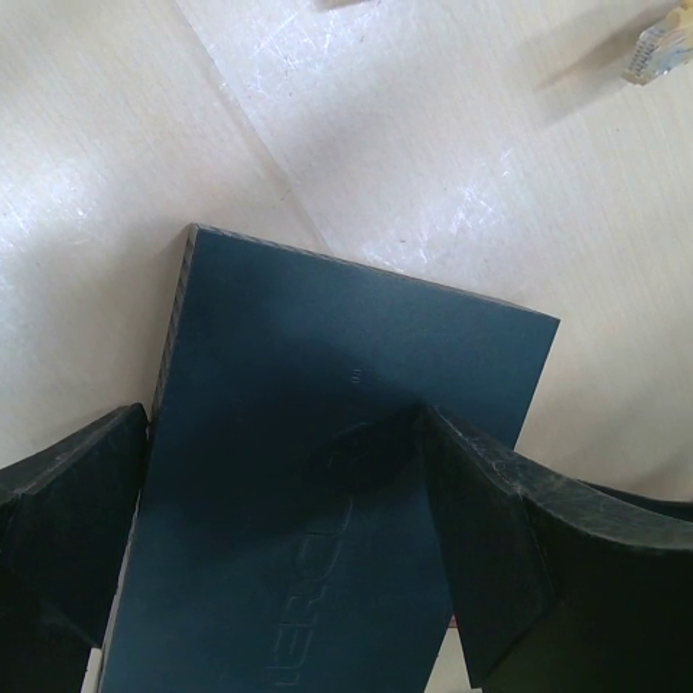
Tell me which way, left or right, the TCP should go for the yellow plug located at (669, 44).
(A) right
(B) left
A
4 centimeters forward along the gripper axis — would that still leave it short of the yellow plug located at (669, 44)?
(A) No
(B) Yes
B
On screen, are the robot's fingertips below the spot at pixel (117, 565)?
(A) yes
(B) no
B
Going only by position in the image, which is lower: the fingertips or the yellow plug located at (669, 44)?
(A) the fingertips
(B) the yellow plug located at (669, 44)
A
